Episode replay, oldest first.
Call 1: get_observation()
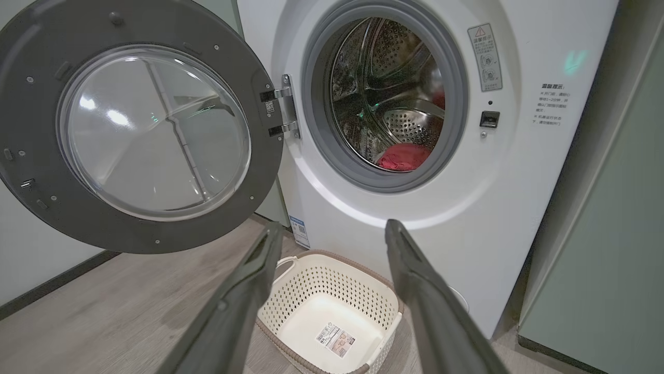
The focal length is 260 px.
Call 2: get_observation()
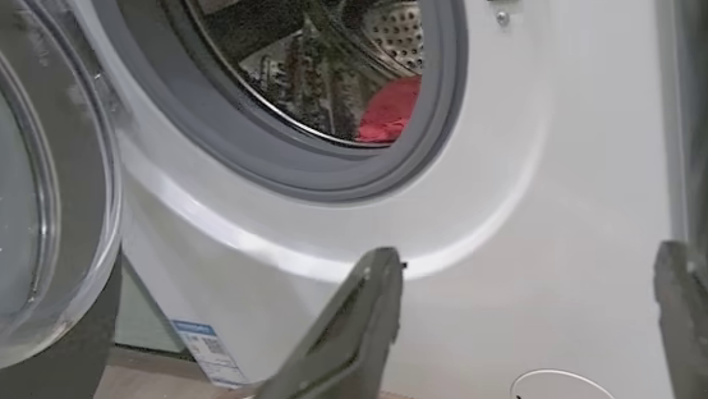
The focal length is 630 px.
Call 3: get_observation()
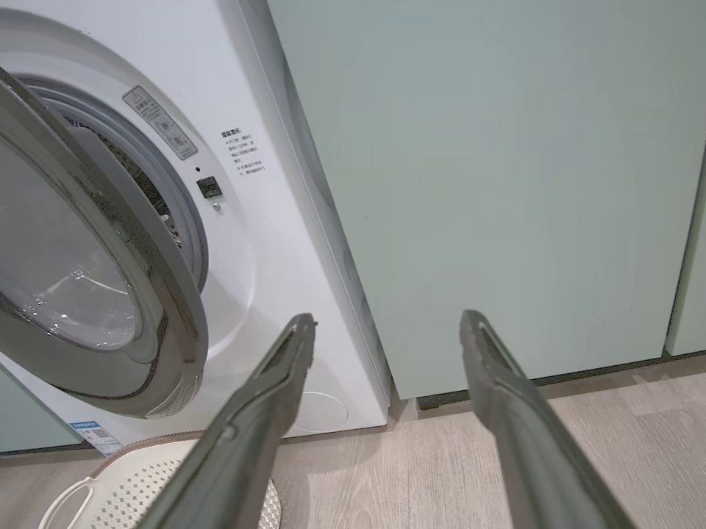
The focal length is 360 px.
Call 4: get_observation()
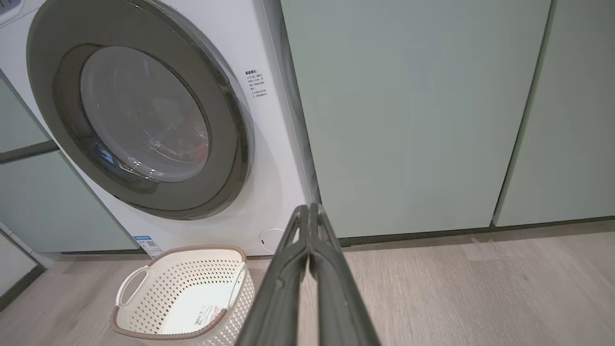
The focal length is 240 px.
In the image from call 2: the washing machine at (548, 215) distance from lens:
443 millimeters
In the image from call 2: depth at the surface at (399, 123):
605 millimeters
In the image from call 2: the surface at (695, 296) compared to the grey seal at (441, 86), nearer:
The surface at (695, 296)
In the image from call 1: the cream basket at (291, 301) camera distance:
641 millimeters
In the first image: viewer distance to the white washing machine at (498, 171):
361 millimeters
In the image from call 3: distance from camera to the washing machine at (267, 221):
427 millimeters
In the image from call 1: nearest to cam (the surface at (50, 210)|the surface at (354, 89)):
The surface at (50, 210)
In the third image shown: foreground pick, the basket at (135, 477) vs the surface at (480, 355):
The surface at (480, 355)
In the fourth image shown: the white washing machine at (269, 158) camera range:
520 millimeters
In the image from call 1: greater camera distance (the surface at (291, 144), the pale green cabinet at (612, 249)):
The surface at (291, 144)
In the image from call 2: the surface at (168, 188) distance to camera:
672 millimeters
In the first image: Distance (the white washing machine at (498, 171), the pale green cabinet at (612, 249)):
176 millimeters
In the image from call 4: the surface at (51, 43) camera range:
408 millimeters
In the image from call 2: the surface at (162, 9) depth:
603 millimeters
